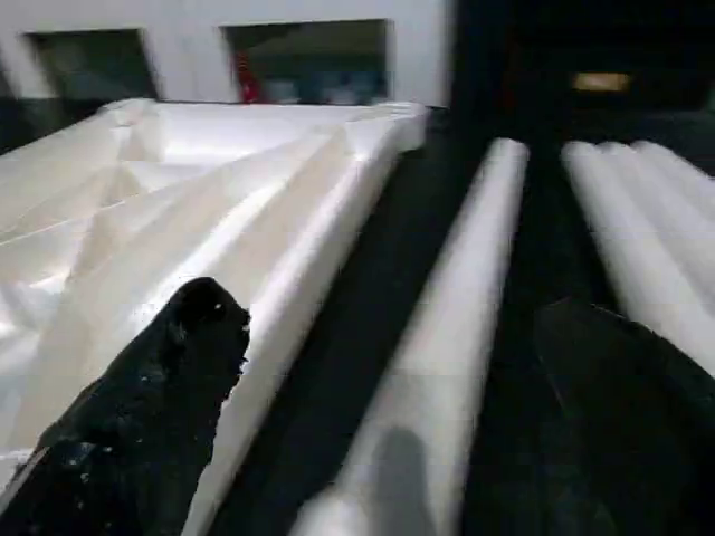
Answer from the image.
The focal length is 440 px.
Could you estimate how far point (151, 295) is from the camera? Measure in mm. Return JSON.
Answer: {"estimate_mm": 288}
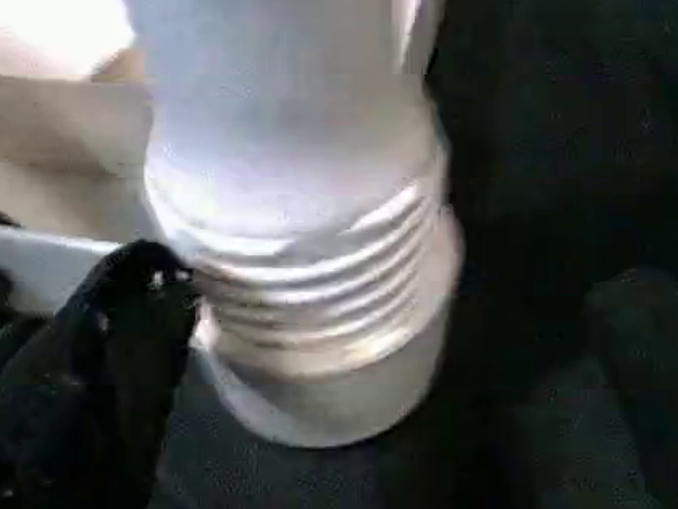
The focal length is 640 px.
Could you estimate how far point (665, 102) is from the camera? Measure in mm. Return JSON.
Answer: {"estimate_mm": 225}
